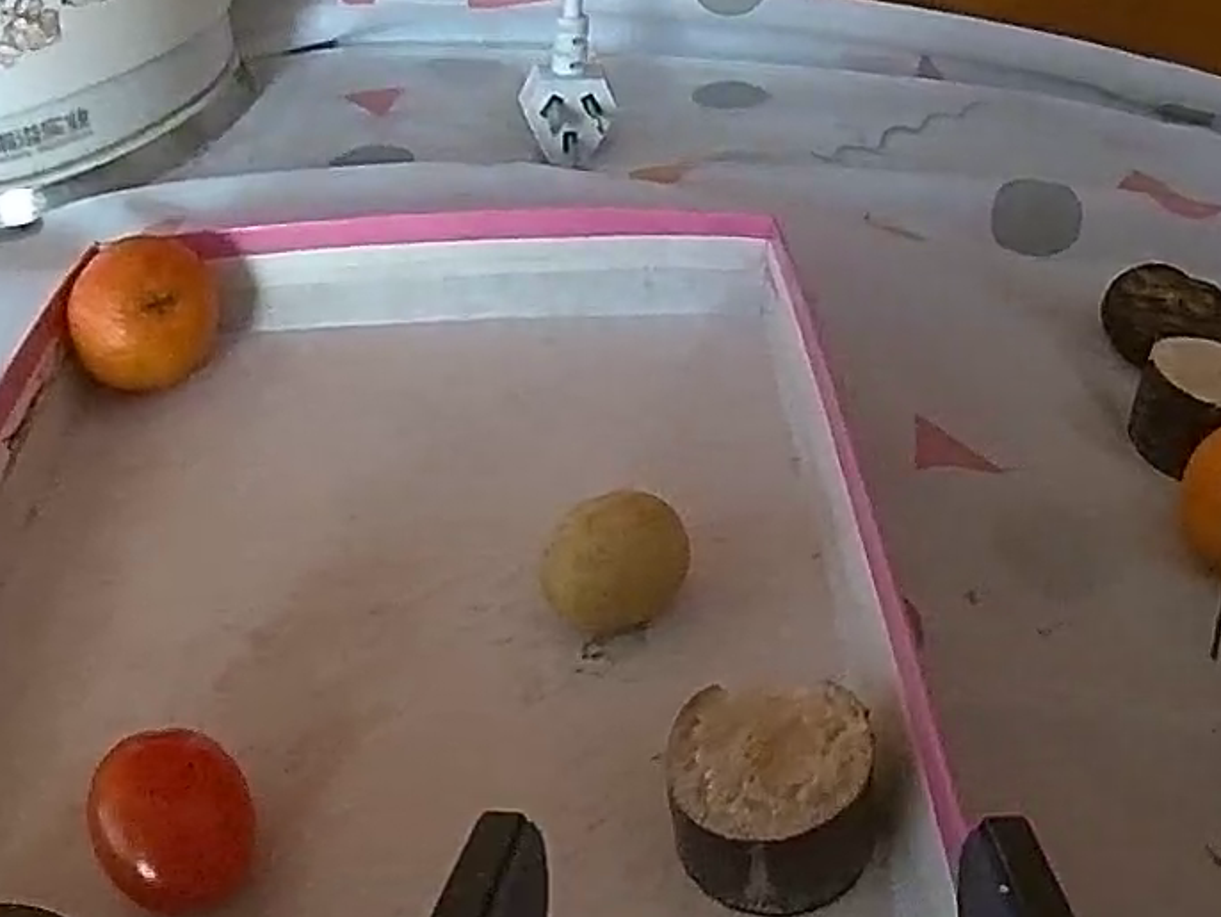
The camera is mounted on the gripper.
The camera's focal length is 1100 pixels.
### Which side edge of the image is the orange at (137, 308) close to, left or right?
left

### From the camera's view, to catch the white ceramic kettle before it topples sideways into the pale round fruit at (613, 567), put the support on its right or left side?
right

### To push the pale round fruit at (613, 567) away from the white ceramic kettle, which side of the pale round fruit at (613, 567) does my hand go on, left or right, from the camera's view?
left

